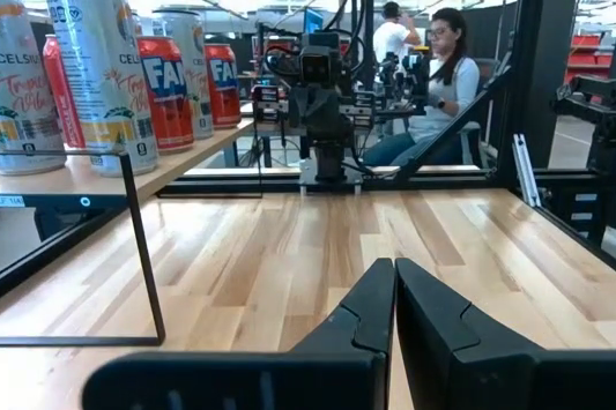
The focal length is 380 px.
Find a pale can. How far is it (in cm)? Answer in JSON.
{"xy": [94, 23], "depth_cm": 29.2}
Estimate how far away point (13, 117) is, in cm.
32.4
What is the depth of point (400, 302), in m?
0.090
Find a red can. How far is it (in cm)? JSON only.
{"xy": [157, 50], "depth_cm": 38.6}
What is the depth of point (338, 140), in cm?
72.3
